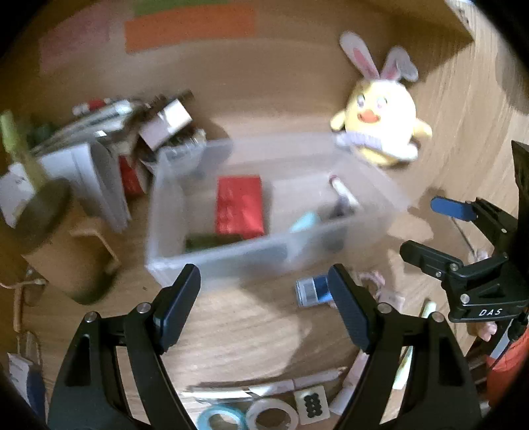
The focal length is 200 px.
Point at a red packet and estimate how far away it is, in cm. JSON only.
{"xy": [239, 194], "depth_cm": 24.2}
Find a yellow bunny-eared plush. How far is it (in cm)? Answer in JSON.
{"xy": [381, 108], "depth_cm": 27.8}
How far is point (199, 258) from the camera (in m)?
0.128
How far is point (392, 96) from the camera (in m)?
0.262
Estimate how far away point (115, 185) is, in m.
0.201
